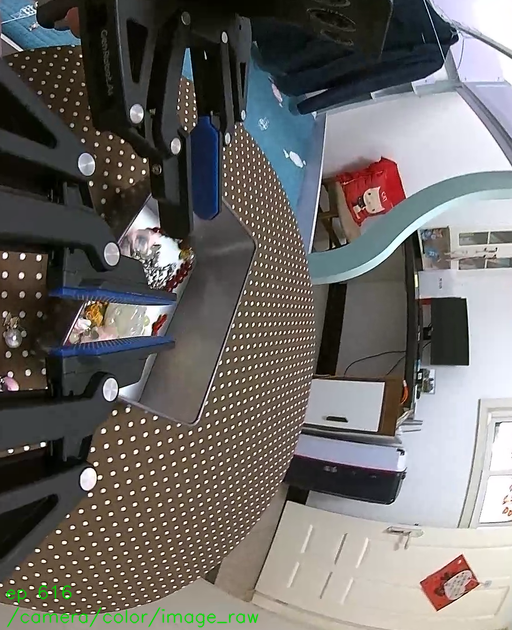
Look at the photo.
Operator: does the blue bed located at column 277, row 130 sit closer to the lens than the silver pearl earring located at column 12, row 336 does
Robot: No
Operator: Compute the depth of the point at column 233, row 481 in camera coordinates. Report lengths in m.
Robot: Around 0.293 meters
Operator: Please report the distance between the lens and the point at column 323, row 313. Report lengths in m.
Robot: Around 2.445 meters
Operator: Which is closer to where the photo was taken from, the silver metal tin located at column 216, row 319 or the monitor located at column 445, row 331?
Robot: The silver metal tin
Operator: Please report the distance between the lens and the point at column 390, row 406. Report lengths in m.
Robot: Around 1.326 meters
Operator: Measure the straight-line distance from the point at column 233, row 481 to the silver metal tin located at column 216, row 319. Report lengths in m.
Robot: Around 0.207 meters
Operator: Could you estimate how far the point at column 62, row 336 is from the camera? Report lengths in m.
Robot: Around 0.106 meters
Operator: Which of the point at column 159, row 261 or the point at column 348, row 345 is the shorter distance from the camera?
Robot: The point at column 159, row 261
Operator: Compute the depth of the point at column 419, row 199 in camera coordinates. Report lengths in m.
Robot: Around 0.746 meters
